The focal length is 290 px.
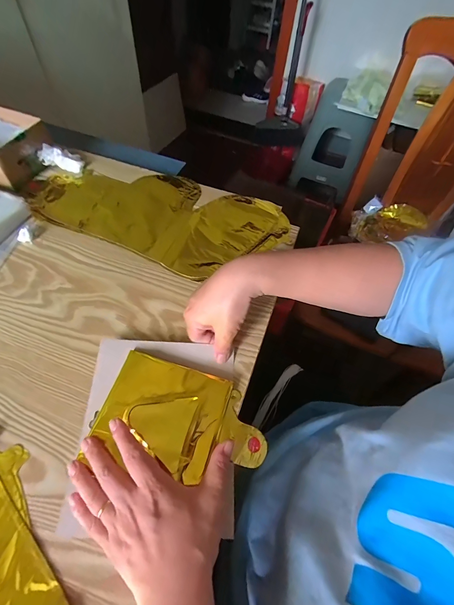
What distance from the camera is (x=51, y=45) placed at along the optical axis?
1.25 metres

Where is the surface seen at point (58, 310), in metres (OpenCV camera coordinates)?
(-0.230, 0.011, 0.393)

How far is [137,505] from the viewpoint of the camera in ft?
0.81

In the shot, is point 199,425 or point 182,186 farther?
point 182,186

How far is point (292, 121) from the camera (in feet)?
6.17

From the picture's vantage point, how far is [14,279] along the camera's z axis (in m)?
0.42

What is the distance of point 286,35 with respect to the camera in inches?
61.19

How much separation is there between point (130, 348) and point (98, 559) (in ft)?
0.65

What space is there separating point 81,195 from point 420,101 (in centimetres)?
208.9

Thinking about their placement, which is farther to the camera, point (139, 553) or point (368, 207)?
point (368, 207)

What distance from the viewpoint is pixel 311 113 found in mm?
1918

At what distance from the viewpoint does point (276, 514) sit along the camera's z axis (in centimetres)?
33.1

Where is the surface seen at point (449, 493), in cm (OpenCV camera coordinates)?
(12.3, 10.6, 15.9)

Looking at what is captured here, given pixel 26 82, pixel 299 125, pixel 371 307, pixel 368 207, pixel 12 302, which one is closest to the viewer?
pixel 371 307

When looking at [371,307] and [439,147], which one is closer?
[371,307]

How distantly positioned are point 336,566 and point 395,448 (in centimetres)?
9.1

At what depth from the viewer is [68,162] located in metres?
0.56

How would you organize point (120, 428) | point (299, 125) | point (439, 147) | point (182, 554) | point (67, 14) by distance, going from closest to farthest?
point (182, 554), point (120, 428), point (439, 147), point (67, 14), point (299, 125)

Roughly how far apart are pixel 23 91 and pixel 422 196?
5.861ft

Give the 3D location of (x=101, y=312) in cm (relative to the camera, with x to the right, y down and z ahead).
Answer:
(-17.2, 1.3, 39.6)

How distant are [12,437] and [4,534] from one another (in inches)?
3.34

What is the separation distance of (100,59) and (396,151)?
4.935ft

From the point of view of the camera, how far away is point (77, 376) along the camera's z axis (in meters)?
0.34
